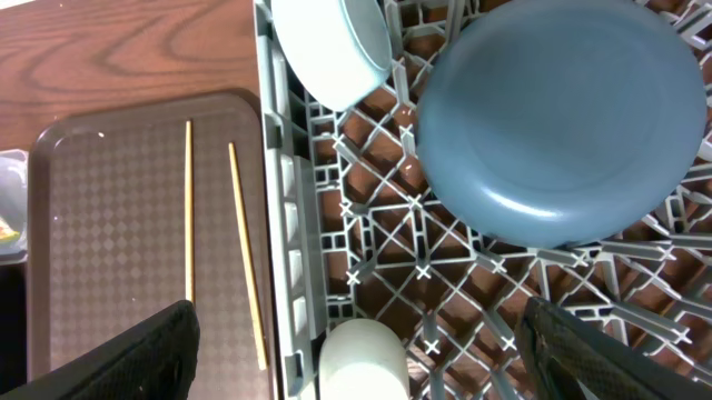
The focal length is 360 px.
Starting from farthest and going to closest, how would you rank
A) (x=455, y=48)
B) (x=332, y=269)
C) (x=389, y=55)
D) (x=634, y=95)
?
(x=332, y=269) → (x=389, y=55) → (x=455, y=48) → (x=634, y=95)

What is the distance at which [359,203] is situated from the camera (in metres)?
0.355

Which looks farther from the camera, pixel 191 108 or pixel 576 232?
pixel 191 108

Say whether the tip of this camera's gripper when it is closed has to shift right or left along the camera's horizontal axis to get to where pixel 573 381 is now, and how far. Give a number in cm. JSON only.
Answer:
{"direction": "right", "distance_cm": 4.8}

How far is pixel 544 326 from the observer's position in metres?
0.083

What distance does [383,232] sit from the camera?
348 millimetres

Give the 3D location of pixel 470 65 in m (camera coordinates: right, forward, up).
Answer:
(0.084, 0.259, 0.096)

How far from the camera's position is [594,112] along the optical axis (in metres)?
0.234

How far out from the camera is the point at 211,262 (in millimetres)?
391

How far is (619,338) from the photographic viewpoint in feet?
0.992

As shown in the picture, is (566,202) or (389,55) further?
(389,55)

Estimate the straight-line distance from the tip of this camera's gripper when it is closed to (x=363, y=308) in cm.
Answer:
26.4

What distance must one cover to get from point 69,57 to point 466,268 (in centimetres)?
53.4

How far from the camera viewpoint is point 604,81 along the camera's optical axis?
233 millimetres

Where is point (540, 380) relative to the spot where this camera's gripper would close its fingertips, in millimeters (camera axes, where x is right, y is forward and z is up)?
(45, -9, -9)

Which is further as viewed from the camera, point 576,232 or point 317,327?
point 317,327

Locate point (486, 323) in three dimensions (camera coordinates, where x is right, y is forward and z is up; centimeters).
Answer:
(11.5, 30.9, -10.8)

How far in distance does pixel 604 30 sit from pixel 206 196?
0.381 meters

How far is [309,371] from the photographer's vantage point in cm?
29.6

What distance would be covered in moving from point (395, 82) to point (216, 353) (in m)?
0.330

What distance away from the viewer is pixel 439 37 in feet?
1.165

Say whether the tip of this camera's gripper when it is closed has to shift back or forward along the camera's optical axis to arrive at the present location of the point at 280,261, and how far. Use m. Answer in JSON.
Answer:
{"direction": "forward", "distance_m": 0.181}

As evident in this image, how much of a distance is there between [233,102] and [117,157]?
6.28 inches

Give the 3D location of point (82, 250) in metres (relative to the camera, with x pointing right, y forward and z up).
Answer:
(-0.319, 0.423, -0.062)

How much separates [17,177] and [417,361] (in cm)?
52.0

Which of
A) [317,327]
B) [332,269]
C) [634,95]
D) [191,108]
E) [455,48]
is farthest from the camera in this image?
[191,108]

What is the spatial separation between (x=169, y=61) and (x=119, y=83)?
0.071 m
